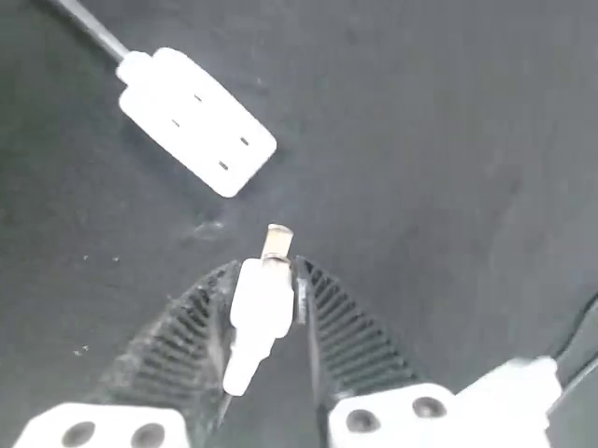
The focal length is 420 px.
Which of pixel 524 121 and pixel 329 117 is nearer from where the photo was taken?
pixel 329 117

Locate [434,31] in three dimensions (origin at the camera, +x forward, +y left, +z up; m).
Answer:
(0.193, -0.064, 0.085)

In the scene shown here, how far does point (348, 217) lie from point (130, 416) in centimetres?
13.8

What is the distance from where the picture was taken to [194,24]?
162 millimetres

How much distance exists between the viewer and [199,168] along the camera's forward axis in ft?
0.50

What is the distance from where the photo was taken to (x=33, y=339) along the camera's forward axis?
0.529 ft

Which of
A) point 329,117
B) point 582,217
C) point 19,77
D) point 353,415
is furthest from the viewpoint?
point 582,217

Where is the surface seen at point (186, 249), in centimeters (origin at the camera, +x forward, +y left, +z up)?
(17.4, 4.4, -1.3)

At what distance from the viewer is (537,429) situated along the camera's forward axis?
0.24 meters

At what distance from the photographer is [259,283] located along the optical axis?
0.379ft

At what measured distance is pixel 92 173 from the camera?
159mm

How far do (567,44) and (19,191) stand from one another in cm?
26.0

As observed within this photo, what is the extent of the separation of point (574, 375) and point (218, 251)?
235 mm

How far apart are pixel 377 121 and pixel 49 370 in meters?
0.17

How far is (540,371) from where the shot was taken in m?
0.24

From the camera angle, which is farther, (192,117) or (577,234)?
(577,234)

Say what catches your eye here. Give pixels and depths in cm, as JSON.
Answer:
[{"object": "small white plug", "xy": [257, 315], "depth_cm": 11.4}]

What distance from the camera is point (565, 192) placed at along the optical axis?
23.3 cm
